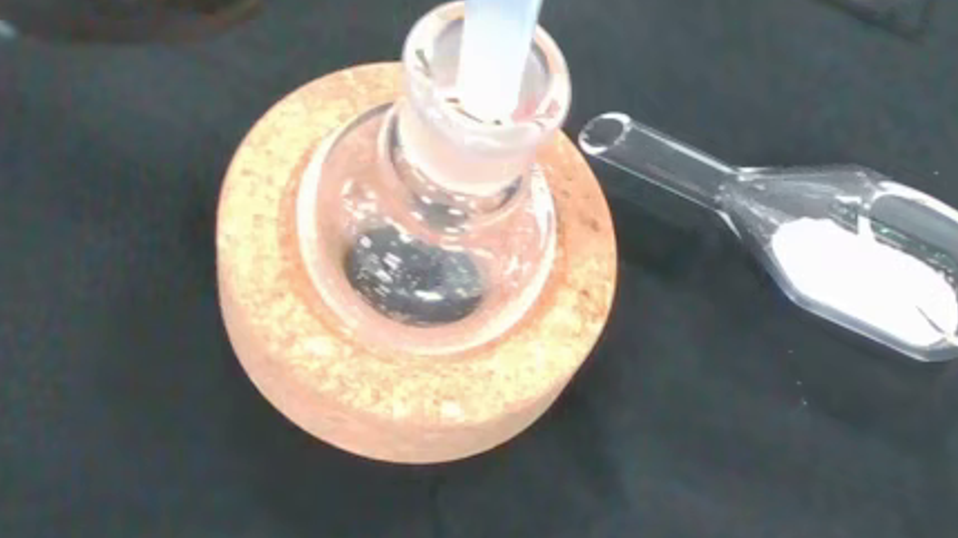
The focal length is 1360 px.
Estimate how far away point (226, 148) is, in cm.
29.7
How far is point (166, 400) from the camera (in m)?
0.276
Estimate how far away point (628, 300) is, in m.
0.315
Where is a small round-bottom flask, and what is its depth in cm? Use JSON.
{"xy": [427, 202], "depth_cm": 23.9}
